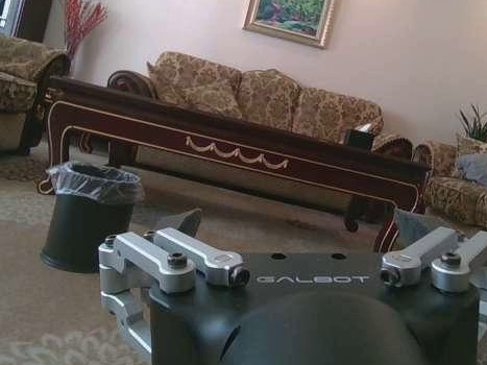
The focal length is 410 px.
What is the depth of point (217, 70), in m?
3.55
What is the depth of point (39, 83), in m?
2.32
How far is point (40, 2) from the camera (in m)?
3.58
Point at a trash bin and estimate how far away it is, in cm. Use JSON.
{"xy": [97, 196], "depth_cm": 109.9}
